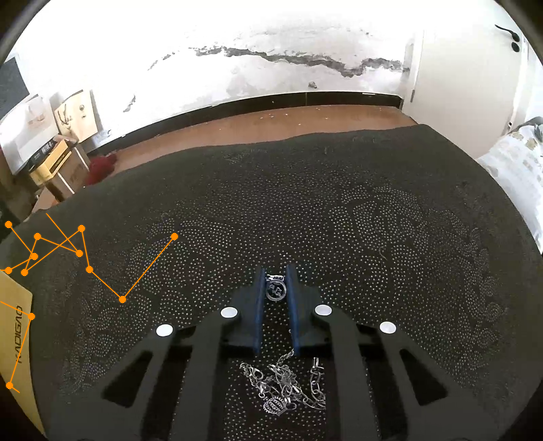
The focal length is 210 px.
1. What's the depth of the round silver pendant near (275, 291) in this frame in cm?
11.9
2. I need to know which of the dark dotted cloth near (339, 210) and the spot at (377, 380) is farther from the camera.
dark dotted cloth near (339, 210)
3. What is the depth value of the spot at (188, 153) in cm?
21.9
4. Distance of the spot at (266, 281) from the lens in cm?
11.6
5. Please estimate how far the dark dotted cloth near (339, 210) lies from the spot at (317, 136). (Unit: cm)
11.2
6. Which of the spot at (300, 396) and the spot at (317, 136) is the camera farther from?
spot at (317, 136)
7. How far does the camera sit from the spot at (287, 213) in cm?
15.7
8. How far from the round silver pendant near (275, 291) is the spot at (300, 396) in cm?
6.6
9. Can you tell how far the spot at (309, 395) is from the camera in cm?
8.1
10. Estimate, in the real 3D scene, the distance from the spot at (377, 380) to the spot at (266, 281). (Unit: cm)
8.1
